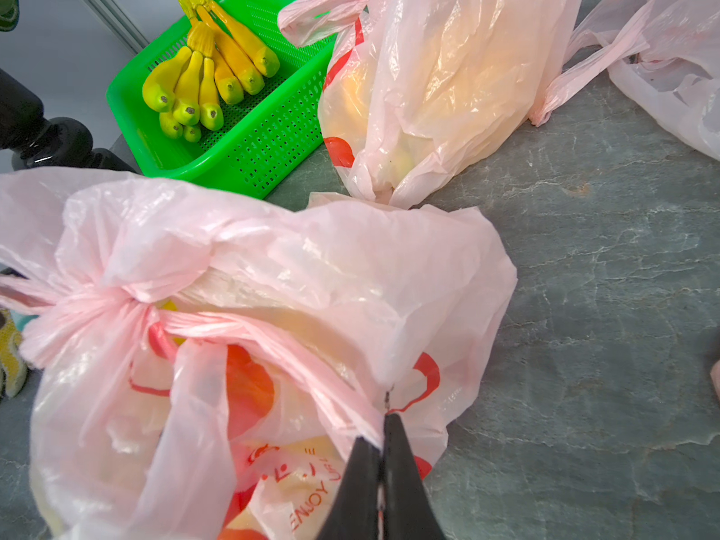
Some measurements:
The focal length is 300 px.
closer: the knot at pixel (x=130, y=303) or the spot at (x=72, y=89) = The knot at pixel (x=130, y=303)
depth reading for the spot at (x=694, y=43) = 228 millimeters
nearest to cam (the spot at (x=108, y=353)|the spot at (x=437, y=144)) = The spot at (x=108, y=353)
